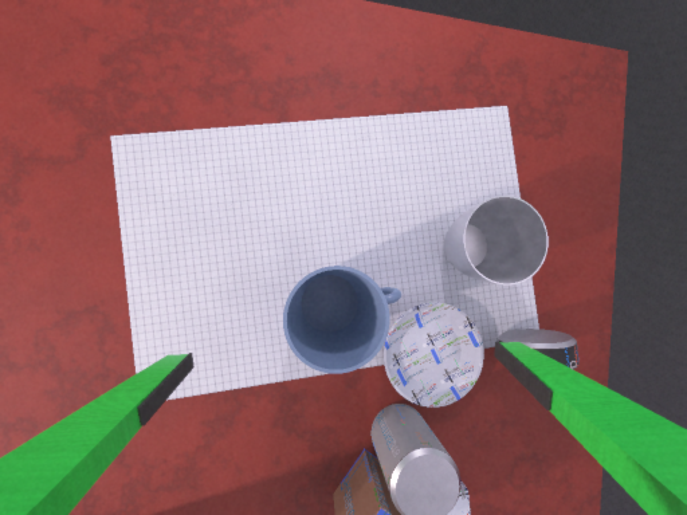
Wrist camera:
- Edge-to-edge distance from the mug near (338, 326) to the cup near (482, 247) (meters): 0.081 metres
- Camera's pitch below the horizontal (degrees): 84°
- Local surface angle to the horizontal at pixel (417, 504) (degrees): 0°
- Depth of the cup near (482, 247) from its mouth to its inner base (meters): 0.089 metres
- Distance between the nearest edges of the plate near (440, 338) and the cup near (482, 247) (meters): 0.046 metres
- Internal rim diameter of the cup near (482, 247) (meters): 0.096 metres
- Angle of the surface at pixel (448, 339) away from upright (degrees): 90°
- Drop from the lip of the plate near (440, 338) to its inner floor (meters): 0.013 metres
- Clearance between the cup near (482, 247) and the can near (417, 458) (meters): 0.183 metres
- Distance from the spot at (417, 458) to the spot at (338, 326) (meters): 0.170 metres
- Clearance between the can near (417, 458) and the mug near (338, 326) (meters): 0.110 metres
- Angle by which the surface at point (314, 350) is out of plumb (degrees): 2°
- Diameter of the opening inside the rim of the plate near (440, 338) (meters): 0.131 metres
